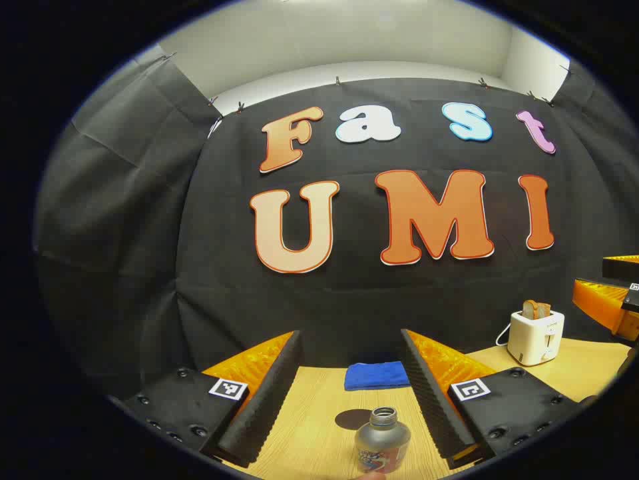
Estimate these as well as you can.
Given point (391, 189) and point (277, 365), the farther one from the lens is point (391, 189).
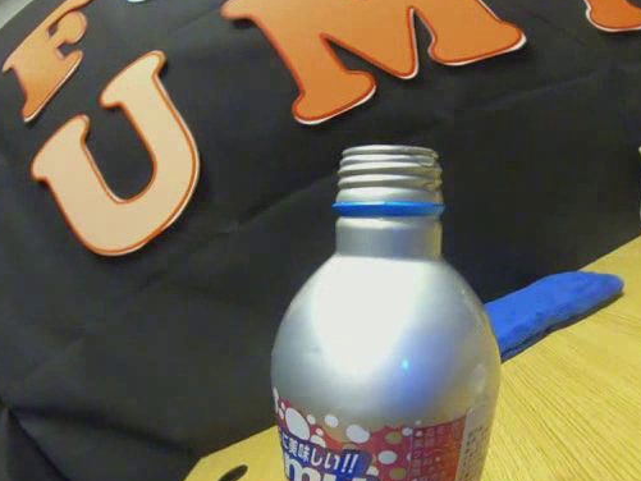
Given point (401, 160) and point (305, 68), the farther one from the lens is point (305, 68).
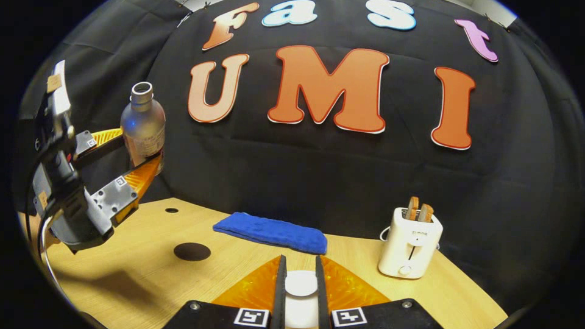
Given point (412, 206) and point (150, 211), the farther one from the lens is point (150, 211).
